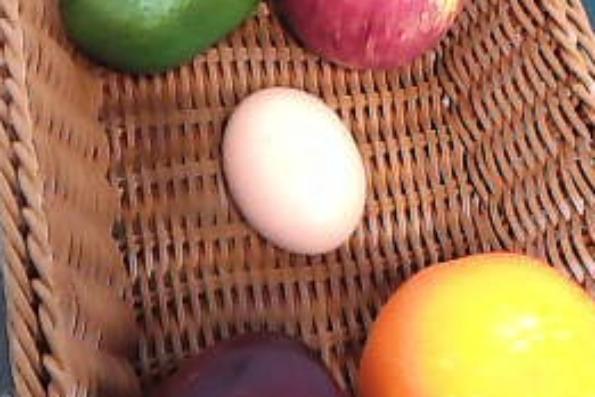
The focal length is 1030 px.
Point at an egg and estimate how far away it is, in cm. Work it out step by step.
Pixel: (292, 156)
Edges: (256, 95), (332, 248)
Span in pixels = √((332 - 256)² + (248 - 95)²) = 171 px
True span ≈ 5.7 cm
Distance = focal length · true span / span in pixels = 1030 · 5.7 / 171 = 34.3 cm
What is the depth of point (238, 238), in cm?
35.3
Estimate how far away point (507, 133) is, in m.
0.37
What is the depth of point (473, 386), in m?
0.28
